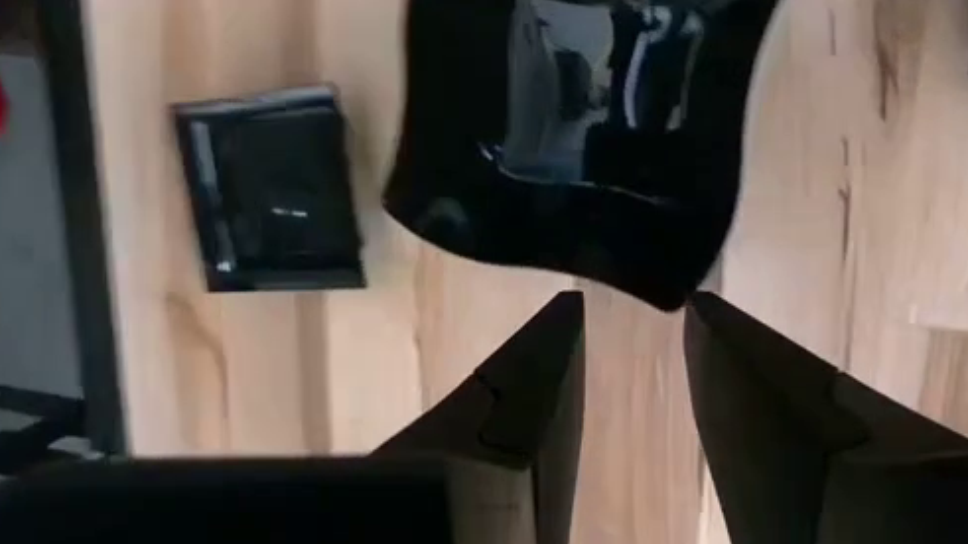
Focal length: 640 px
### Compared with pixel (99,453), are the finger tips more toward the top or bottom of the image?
The finger tips are nearer the top of the image than pixel (99,453).

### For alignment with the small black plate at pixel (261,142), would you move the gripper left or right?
Left for the small black plate at pixel (261,142).

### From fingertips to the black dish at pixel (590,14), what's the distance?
Estimated at 7.9 cm.

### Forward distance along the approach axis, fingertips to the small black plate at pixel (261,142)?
10.2 cm along the approach axis.

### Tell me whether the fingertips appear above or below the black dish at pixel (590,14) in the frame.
In the frame, the fingertips are below the black dish at pixel (590,14).

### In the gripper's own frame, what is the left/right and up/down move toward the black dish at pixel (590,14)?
Move 0.9 cm to the left and 4.5 cm up.

